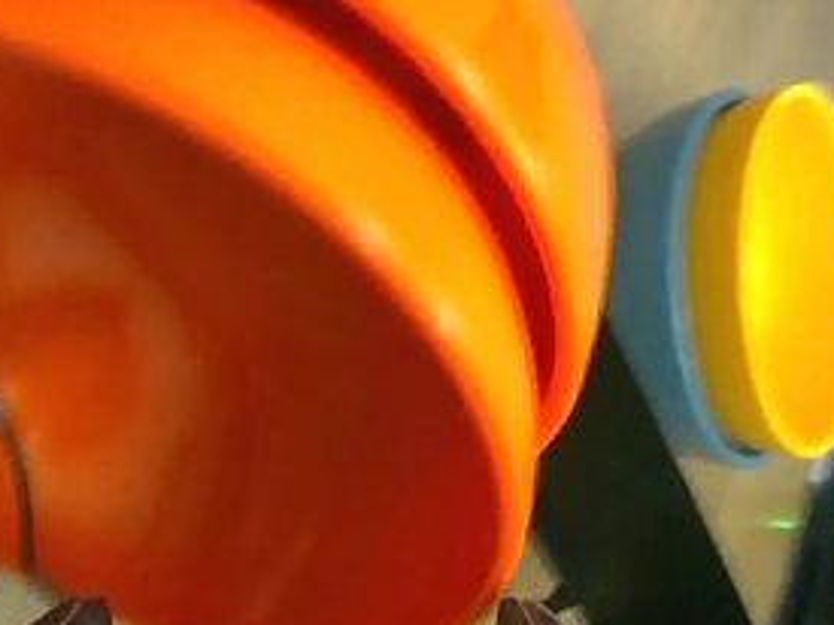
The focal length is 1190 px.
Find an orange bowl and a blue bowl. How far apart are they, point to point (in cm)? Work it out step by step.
Orange bowl: pixel (165, 326), depth ≈ 16.3 cm
Blue bowl: pixel (650, 307), depth ≈ 33.5 cm
Gap in the image plane ≈ 11.3 cm
Depth gap = 33.5 - 16.3 = 17.2 cm
Distance = sqrt(gap in the image plane^2 + depth gap^2) = sqrt(11.3^2 + 17.2^2) = 20.6 cm
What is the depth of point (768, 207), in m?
0.394
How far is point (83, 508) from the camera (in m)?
0.179
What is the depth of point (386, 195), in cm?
11.4
